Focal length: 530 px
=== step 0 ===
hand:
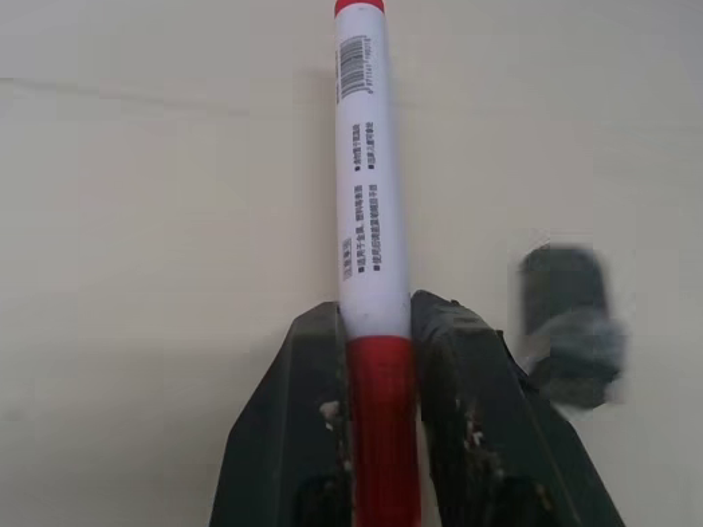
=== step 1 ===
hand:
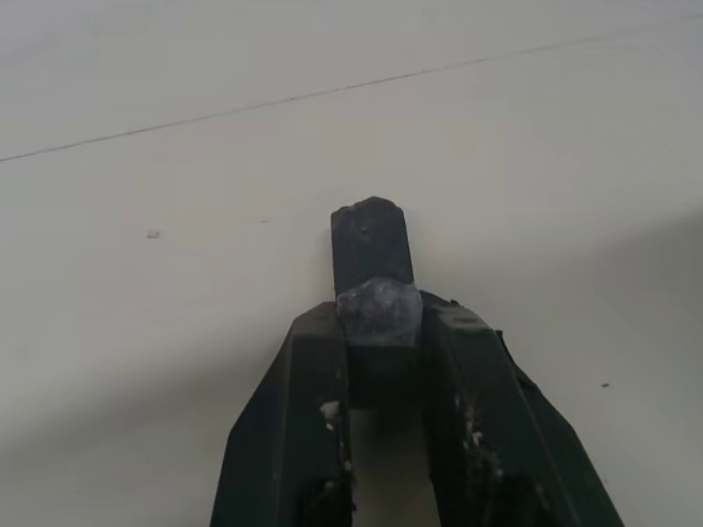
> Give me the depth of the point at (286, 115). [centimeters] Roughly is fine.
15 centimeters.
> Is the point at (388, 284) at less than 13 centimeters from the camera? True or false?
True.
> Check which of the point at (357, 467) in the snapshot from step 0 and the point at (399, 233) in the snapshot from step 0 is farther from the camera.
The point at (399, 233) in the snapshot from step 0.
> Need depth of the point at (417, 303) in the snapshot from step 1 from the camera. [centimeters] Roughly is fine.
9 centimeters.
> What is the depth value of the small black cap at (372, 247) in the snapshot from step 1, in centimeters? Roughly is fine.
10 centimeters.
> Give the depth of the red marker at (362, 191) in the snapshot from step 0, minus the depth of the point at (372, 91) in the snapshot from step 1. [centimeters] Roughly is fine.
-5 centimeters.
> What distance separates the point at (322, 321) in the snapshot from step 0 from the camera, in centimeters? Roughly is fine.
8 centimeters.
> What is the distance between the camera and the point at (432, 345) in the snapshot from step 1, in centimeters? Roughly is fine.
8 centimeters.
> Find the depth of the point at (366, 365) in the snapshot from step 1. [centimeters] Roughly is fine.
9 centimeters.
